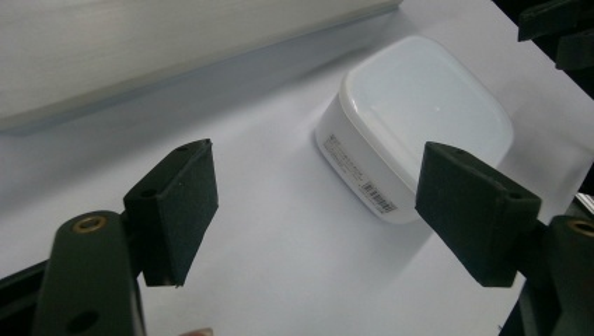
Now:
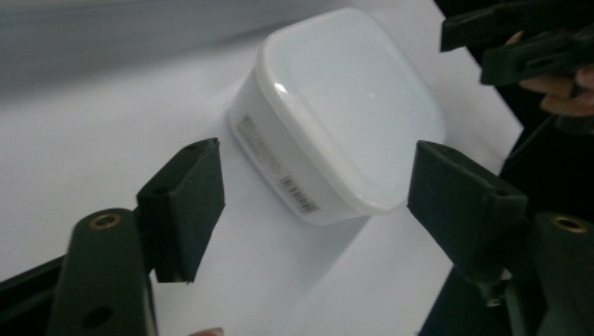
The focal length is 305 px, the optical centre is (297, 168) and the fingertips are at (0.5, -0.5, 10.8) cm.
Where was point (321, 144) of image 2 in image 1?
[396, 152]
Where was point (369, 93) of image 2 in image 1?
[434, 106]
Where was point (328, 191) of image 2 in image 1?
[405, 192]
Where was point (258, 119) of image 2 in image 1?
[341, 136]
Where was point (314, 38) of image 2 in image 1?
[384, 63]
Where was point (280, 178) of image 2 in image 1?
[362, 184]
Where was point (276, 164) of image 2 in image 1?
[358, 172]
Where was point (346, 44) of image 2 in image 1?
[412, 65]
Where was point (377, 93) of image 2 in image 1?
[442, 105]
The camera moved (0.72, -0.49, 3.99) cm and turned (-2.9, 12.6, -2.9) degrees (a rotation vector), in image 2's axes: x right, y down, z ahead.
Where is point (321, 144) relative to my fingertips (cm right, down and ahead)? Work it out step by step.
Match in image 1: (396, 152)
Lens distortion: small
Corrected for the turn = (396, 152) rotated by (2.9, -12.6, 2.9) degrees = (327, 141)
Shift in x = 327 - 321 = 6 px, too small to triangulate
Estimated depth ~ 14.6 cm
Right of the camera = (x - centre x) * depth / focal length = (321 - 297) * 14.6 / 305 = 1.1 cm
Down from the camera = (y - centre y) * depth / focal length = (144 - 168) * 14.6 / 305 = -1.1 cm
From the fingertips = (right, down, depth) - fingertips = (1.1, -1.1, 14.6) - (0.5, -0.5, 10.8) = (0.6, -0.6, 3.8) cm
Between the fingers? no
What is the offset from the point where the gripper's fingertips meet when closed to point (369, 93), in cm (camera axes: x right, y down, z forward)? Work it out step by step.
Match in image 1: (434, 106)
Lens distortion: small
Corrected for the turn = (434, 106) rotated by (2.9, -12.6, 2.9) degrees = (364, 100)
Shift in y = 100 - 93 = 7 px, too small to triangulate
Estimated depth ~ 18.0 cm
Right of the camera = (x - centre x) * depth / focal length = (369 - 297) * 18.0 / 305 = 4.2 cm
Down from the camera = (y - centre y) * depth / focal length = (93 - 168) * 18.0 / 305 = -4.4 cm
From the fingertips = (right, down, depth) - fingertips = (4.2, -4.4, 18.0) - (0.5, -0.5, 10.8) = (3.7, -3.9, 7.2) cm
Between the fingers? no
